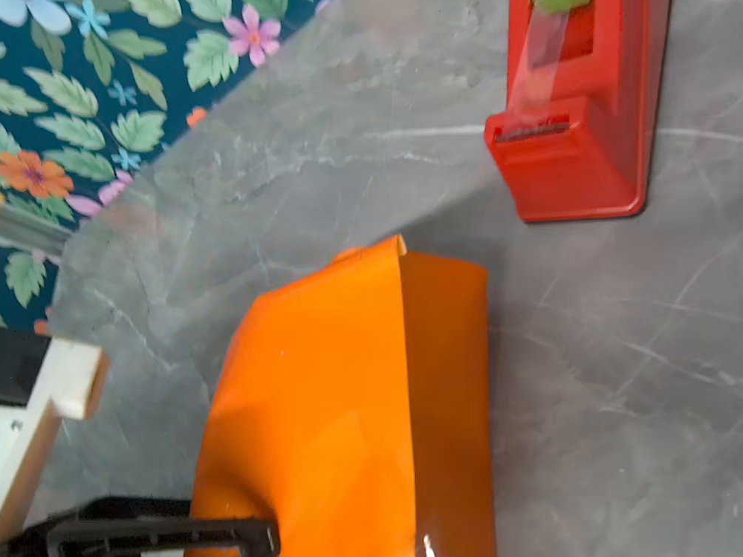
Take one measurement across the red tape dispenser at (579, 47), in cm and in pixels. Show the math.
Physical size ≈ 6.8 cm
Opposite edges: (509, 38), (662, 58)
Apparent size = √((662 - 509)² + (58 - 38)²) = 154 px
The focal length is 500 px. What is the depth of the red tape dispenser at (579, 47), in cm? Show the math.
Distance from the camera = focal length · physical size / apparent size = 500 · 6.8 / 154 = 22.1 cm
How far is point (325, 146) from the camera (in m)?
0.399
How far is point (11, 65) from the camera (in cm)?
53.6
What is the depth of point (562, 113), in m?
0.191
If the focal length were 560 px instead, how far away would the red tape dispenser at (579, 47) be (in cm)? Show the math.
Distance from the camera = focal length · physical size / apparent size = 560 · 6.8 / 154 = 24.7 cm
